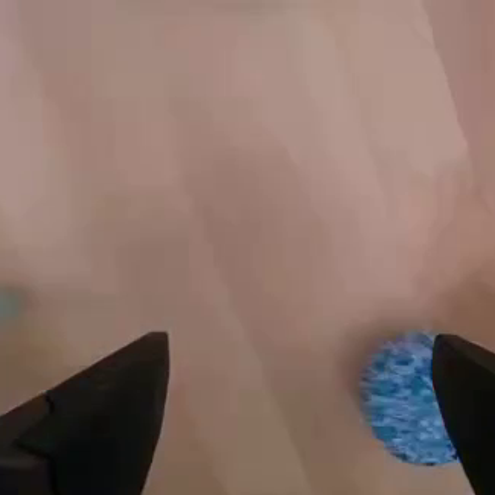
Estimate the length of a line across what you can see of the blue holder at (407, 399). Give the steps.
Actual size ≈ 6.0 cm
Edges: (393, 340), (415, 463)
Apparent size = √((415 − 393)² + (463 − 340)²) = 125 px
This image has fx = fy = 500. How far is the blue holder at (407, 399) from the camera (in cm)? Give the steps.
Distance from the camera = focal length × actual size ÷ apparent size = 500 × 6.0 ÷ 125 = 24.0 cm
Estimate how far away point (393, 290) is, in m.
0.26
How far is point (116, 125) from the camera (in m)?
0.24
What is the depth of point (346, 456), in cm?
27.9
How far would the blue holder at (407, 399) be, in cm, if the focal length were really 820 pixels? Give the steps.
Distance from the camera = focal length × actual size ÷ apparent size = 820 × 6.0 ÷ 125 = 39.4 cm
